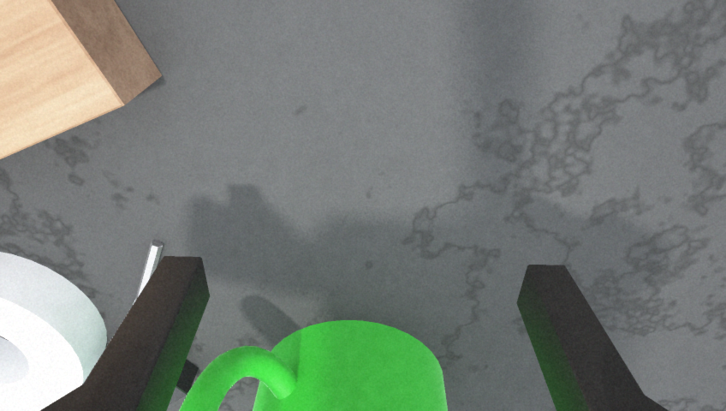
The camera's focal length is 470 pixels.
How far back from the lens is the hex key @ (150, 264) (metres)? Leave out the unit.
0.170
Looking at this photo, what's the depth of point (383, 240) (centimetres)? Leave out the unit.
16.6
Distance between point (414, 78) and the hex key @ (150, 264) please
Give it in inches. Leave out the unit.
4.5
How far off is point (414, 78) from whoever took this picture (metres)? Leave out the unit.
0.135
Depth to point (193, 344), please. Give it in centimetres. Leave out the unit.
19.8
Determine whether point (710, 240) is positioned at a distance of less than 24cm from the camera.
yes
